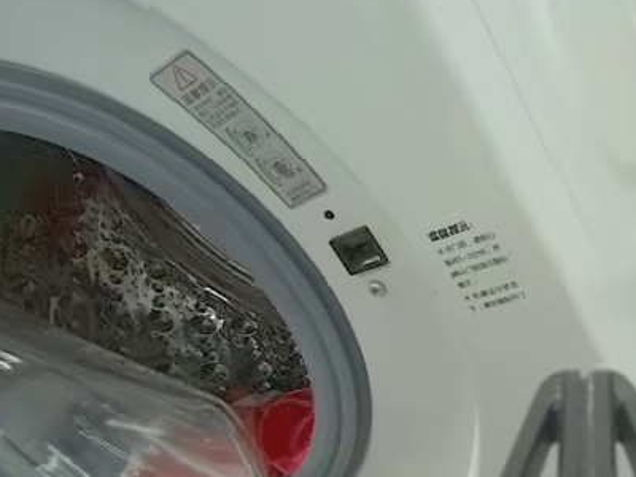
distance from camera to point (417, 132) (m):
0.308
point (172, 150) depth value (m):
0.376
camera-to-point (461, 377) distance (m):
0.382
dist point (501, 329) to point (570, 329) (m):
0.031
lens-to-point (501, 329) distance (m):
0.342
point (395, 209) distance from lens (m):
0.330
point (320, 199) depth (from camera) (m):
0.361
